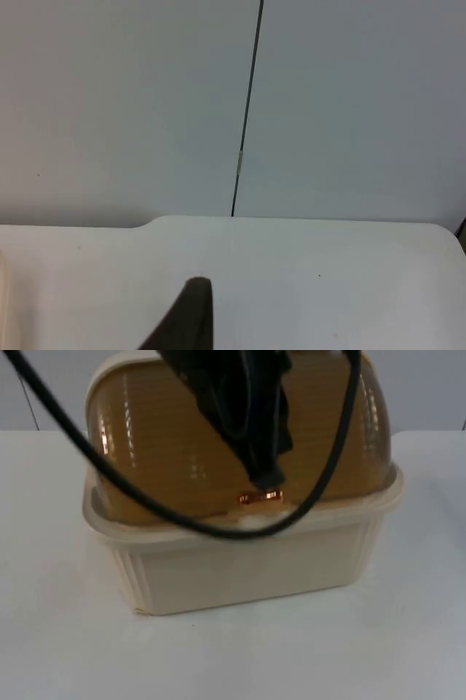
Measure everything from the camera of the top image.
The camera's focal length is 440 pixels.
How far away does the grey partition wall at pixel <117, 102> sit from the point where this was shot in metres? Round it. 0.58 m
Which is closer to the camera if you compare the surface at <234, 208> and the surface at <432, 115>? the surface at <432, 115>
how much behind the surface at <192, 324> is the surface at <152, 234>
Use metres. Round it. 0.61 m
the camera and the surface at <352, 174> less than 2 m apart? yes
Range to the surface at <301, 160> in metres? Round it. 0.66 m
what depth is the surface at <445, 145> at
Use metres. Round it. 0.66 m
